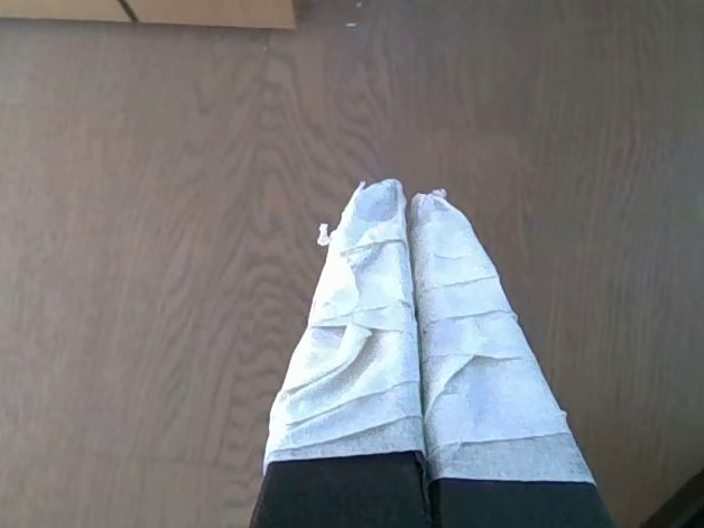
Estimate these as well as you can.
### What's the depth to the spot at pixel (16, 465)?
About 66.7 centimeters.

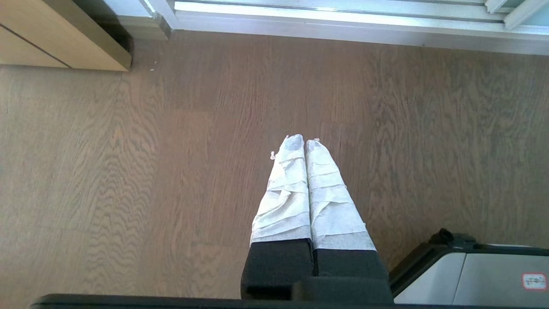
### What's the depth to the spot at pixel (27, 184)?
About 70.6 centimeters.

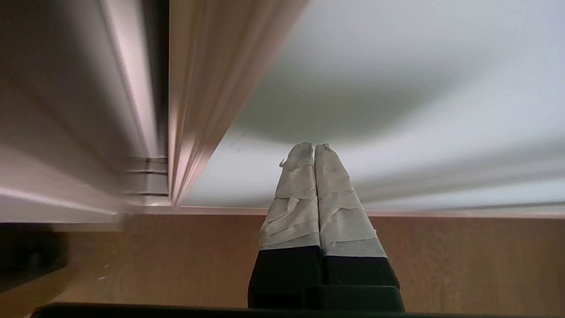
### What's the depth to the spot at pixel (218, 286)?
About 63.0 centimeters.

